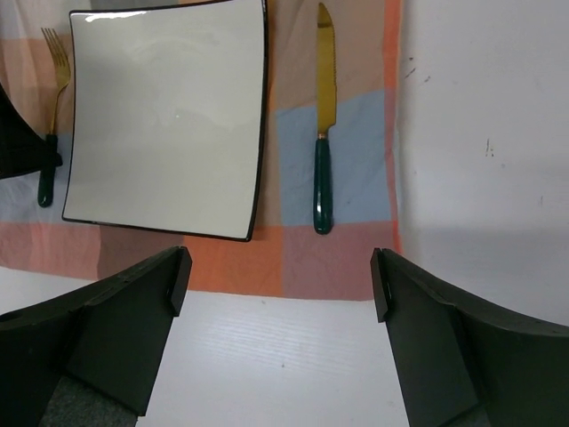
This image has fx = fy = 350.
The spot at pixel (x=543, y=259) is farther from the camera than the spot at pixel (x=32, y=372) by 8 in.
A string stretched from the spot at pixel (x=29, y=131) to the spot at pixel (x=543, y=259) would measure 19 in.
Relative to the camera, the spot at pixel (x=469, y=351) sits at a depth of 3 in.
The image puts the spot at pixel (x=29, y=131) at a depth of 13 in.
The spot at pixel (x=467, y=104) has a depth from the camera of 11 in.
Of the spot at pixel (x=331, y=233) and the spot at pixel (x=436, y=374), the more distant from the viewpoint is the spot at pixel (x=331, y=233).
